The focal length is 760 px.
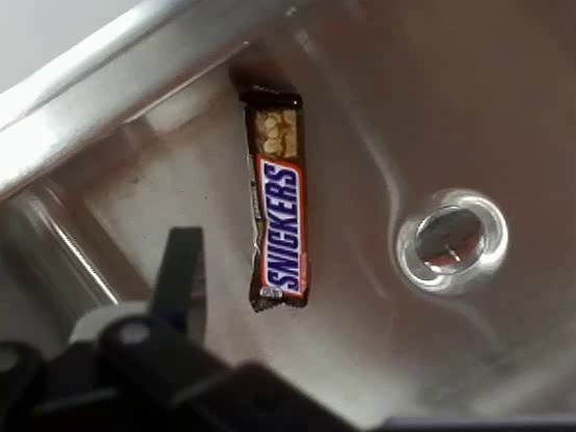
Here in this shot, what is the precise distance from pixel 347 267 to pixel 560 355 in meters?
0.152

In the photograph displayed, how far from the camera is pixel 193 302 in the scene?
0.130 m

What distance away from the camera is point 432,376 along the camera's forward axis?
19.37 inches

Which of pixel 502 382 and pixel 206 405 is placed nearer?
pixel 206 405

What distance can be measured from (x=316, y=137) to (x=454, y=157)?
0.082 m

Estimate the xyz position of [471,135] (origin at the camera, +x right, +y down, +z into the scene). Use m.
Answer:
(0.105, -0.047, 0.437)

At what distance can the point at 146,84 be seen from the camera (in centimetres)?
29.5

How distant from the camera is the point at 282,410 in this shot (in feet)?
0.302

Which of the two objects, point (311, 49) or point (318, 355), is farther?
point (318, 355)

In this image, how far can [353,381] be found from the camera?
487mm

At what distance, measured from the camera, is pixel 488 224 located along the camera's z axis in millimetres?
459

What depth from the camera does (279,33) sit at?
15.95 inches

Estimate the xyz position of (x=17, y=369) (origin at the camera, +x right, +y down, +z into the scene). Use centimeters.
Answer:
(-3.8, 2.2, 10.7)

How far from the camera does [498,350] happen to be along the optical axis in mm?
490

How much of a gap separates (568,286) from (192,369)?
0.416 meters

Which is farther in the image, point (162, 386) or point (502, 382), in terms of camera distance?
point (502, 382)

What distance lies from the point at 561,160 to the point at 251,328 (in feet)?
0.686

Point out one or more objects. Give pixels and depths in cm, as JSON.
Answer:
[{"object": "sink", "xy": [113, 76], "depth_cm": 29.2}]
